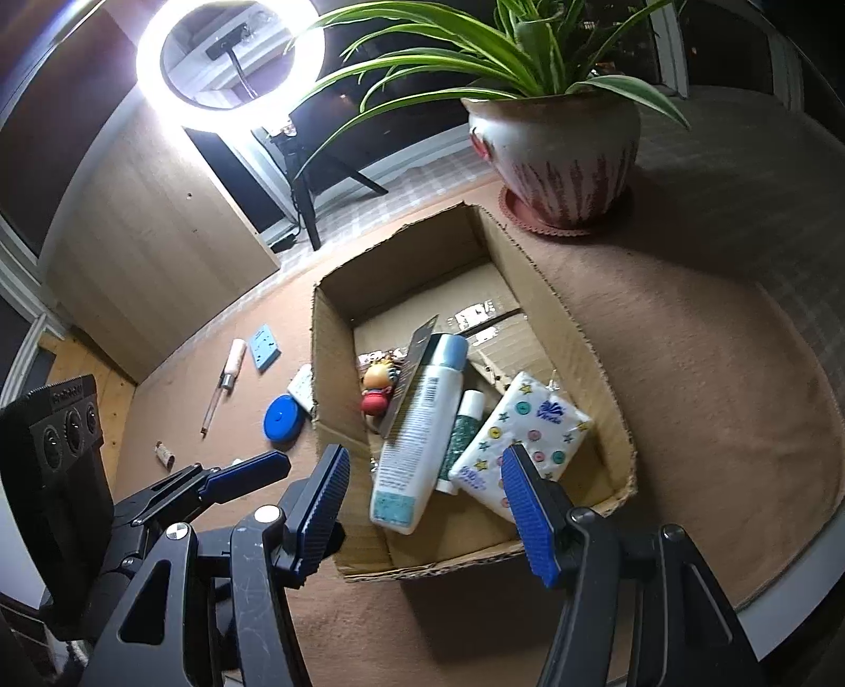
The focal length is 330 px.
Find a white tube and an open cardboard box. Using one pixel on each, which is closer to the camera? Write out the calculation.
White tube: at (423, 428), depth ≈ 20.9 cm
Open cardboard box: at (560, 311), depth ≈ 18.3 cm
Compare the depths: 18.3 < 20.9
Answer: open cardboard box
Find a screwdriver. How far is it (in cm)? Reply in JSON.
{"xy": [224, 380], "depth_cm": 37.8}
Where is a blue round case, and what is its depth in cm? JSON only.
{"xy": [283, 417], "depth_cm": 29.9}
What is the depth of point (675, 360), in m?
0.189
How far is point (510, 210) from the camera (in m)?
0.325
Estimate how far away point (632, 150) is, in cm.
18.8
